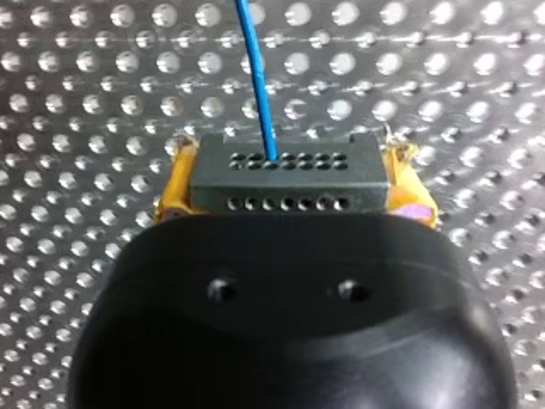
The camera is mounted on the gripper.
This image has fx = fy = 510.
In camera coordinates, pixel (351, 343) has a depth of 2.6 in.
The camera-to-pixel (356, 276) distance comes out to 2.9 in.
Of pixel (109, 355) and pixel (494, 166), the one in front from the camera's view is pixel (109, 355).
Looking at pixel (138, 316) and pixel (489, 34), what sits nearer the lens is pixel (138, 316).
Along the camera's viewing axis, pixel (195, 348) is 2.6 in out.
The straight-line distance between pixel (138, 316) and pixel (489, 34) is 7.8 in.
